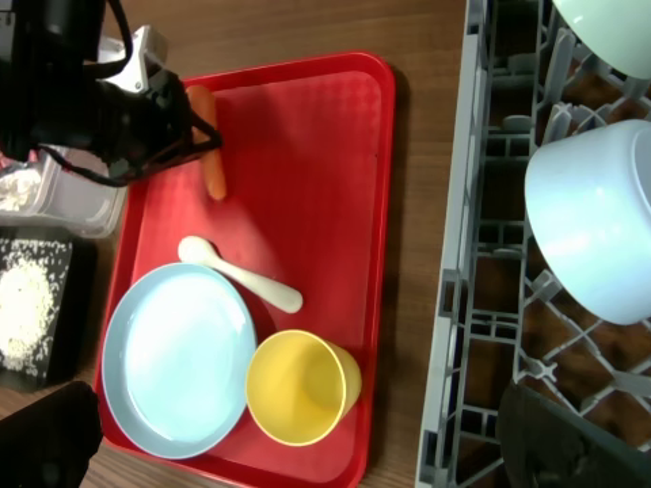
the light-blue plate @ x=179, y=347 L/R of the fingertips: left
jaw tip to the red tray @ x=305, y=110 distance (millimeters): 393
tool tip to the light-blue plate along axis (millimeters): 290
